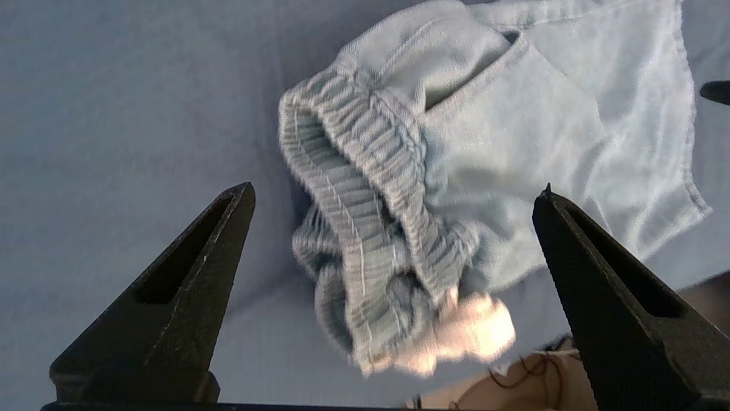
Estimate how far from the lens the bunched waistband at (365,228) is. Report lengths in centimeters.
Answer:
roughly 20.3 cm
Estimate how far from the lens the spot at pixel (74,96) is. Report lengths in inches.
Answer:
roughly 6.8 in
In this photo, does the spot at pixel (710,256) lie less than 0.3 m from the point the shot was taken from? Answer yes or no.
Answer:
no
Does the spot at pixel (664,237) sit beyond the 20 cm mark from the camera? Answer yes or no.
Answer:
yes
